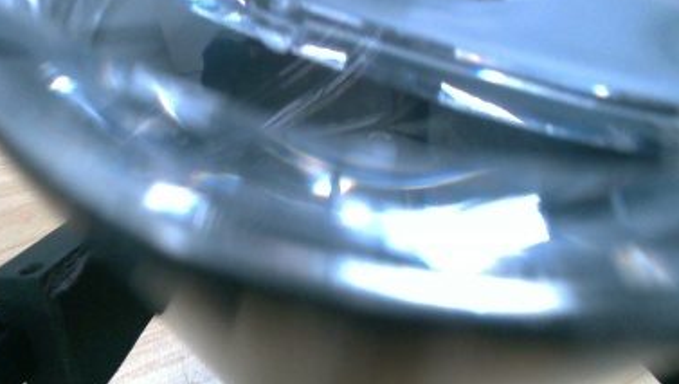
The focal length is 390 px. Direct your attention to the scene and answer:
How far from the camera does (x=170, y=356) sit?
0.542ft

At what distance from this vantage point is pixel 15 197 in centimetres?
21.1

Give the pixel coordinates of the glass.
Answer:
(368, 208)

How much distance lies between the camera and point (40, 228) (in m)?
0.199

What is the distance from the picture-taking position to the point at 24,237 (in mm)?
197

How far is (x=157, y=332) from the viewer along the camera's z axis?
17.1 cm
